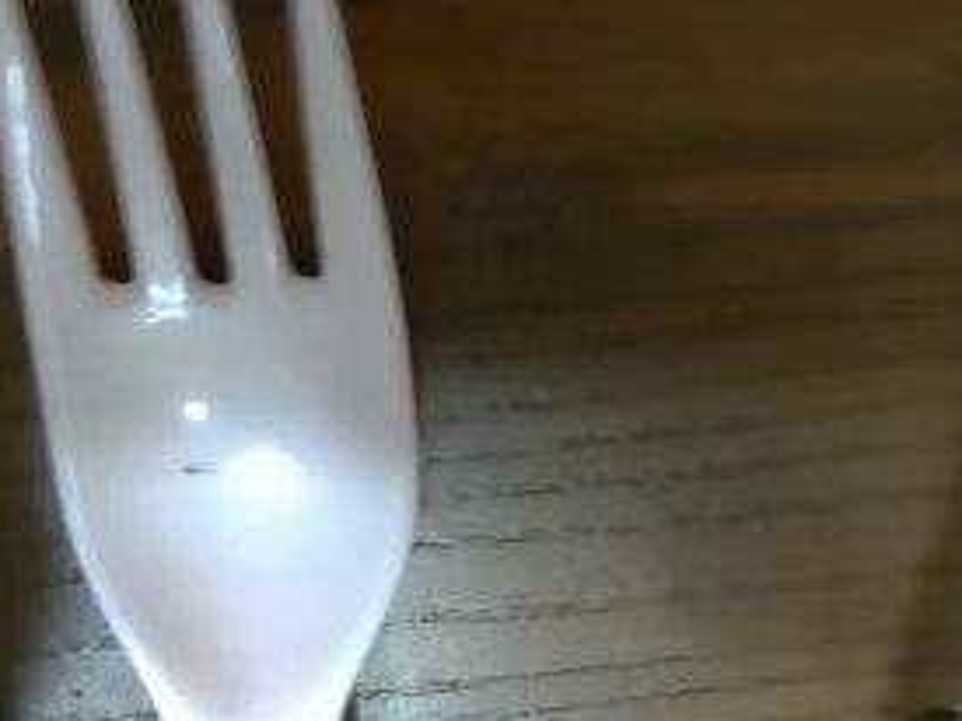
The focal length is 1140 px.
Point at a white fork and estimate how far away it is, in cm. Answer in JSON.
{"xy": [225, 390], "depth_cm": 8.0}
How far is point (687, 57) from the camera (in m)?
0.073
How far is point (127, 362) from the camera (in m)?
0.080
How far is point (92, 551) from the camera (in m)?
0.086
